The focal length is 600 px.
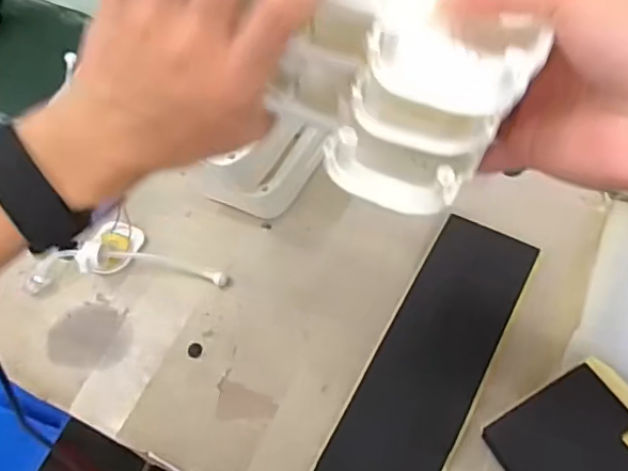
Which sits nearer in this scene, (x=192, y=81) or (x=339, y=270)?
(x=192, y=81)

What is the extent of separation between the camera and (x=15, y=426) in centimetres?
74.0

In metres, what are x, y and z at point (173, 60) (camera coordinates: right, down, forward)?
(-0.058, -0.073, 0.255)

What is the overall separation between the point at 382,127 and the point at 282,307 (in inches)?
12.85

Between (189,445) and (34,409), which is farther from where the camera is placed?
(34,409)

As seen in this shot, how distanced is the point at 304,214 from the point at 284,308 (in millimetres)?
93

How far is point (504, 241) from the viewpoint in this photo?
1.738ft

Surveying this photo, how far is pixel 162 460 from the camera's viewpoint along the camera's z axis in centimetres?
52.2

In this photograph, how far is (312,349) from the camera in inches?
21.67

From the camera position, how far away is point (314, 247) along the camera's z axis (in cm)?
58.2

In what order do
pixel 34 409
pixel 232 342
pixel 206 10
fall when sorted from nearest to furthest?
pixel 206 10 → pixel 232 342 → pixel 34 409

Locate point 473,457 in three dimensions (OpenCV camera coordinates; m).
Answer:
(0.130, 0.181, 0.477)

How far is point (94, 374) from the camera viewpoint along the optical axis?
55.9cm

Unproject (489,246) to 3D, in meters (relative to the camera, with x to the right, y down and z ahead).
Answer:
(0.160, 0.010, 0.534)

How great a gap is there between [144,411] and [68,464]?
1.427ft

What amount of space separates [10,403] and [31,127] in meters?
0.543

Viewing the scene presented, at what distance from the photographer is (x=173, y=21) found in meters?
0.250

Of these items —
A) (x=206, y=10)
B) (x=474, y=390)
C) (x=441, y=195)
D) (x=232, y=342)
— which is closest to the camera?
(x=206, y=10)

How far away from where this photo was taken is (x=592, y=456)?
0.445m

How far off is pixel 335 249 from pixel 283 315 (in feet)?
0.264

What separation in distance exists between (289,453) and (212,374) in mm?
101

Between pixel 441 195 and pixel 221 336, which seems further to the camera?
pixel 221 336

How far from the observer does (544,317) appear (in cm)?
50.5
